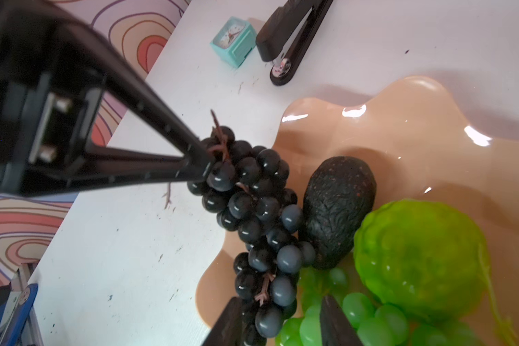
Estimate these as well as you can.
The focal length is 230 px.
Input: Which way could the bumpy lime-green ball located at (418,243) slide in the image and risk hitting the dark avocado, right or left?
1: right
2: left
Output: 2: left
Input: If the dark avocado and the bumpy lime-green ball were both pushed rightward across the camera's view, which of the dark avocado or the bumpy lime-green ball would be in the lead?
1: the dark avocado
2: the bumpy lime-green ball
Output: 2: the bumpy lime-green ball
